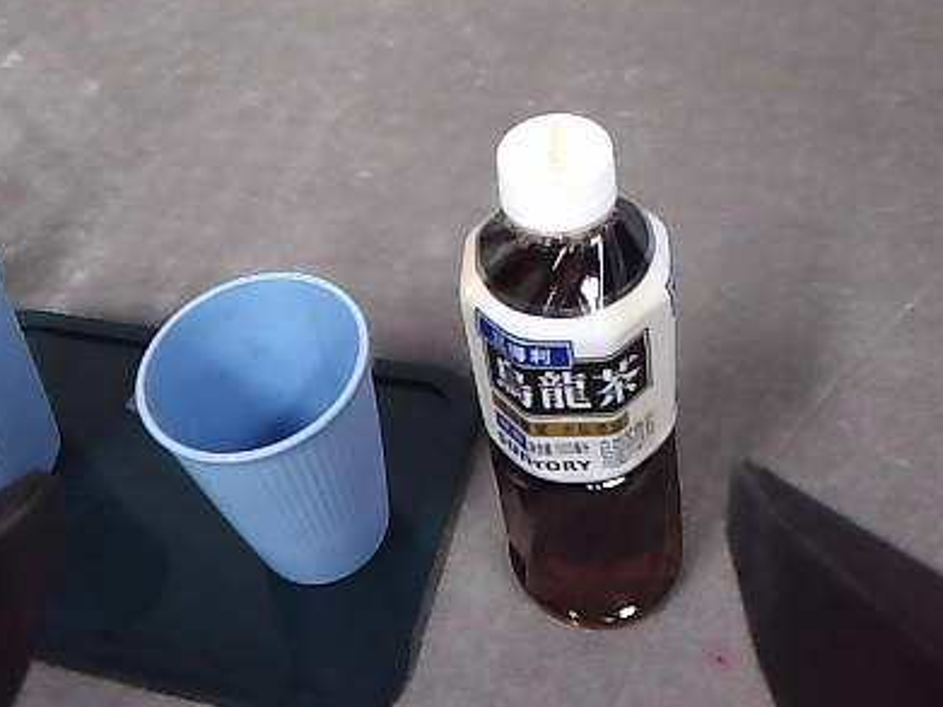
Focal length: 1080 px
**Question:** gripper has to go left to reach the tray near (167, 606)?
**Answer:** yep

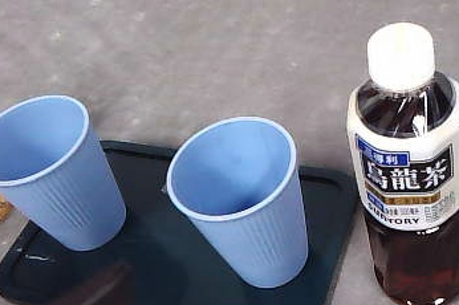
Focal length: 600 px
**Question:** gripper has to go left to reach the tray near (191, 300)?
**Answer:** yep

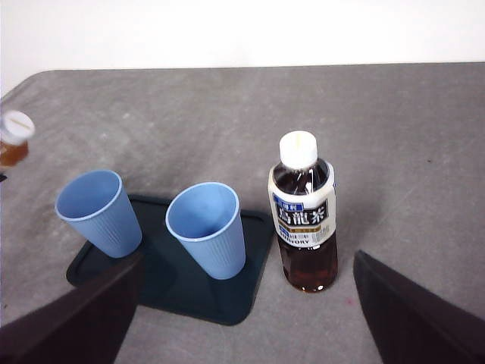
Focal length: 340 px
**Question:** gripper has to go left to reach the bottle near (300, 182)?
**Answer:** nope

